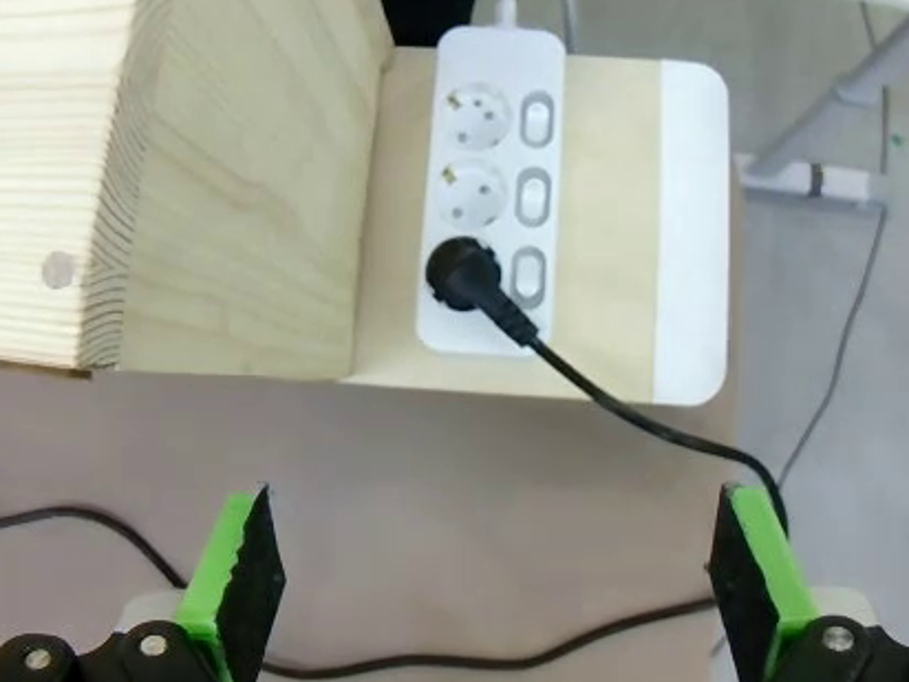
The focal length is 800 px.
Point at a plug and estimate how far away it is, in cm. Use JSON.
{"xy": [464, 270], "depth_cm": 36.3}
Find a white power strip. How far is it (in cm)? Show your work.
Position in the image: (499, 91)
Opposite edges: (427, 187), (559, 194)
Size in pixels = √((559 − 427)² + (194 − 187)²) = 132 px
Real size ≈ 6.8 cm
Distance = focal length × real size ÷ size in pixels = 800 × 6.8 ÷ 132 = 41.2 cm
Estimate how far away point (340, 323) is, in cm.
40.9
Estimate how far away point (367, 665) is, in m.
0.462
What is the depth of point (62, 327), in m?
0.149
